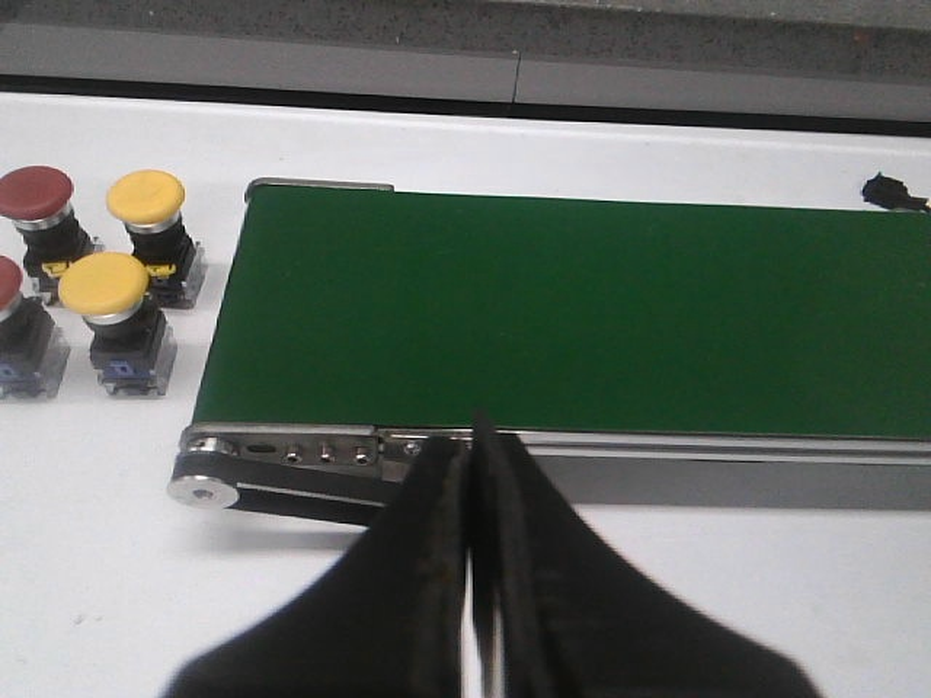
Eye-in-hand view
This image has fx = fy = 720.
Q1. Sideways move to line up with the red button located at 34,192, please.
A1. 0.217 m left.

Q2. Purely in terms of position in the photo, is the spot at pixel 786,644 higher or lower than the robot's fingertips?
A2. Lower.

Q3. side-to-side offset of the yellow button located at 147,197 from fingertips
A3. 0.162 m left.

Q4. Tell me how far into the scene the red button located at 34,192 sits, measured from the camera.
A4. 0.371 m.

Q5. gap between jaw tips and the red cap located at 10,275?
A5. 0.312 m.

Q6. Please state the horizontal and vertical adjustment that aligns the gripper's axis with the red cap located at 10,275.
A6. 0.209 m left, 0.028 m down.

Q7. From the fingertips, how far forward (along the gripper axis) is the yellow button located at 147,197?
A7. 0.279 m.

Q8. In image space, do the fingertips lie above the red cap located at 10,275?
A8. No.

